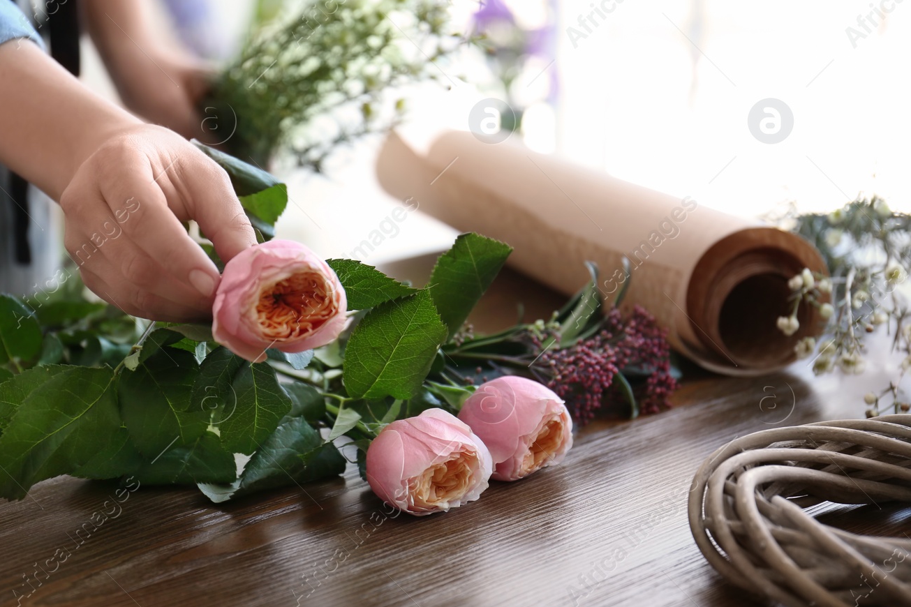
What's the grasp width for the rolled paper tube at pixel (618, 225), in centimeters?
To grasp the rolled paper tube at pixel (618, 225), the gripper must open about 8.4 cm.

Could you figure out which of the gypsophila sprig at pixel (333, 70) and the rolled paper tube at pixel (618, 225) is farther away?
For the gypsophila sprig at pixel (333, 70) versus the rolled paper tube at pixel (618, 225), the deeper object is the gypsophila sprig.

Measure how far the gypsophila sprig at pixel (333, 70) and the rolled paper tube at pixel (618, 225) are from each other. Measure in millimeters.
In the real scene, the gypsophila sprig at pixel (333, 70) and the rolled paper tube at pixel (618, 225) are separated by 284 mm, point to point.

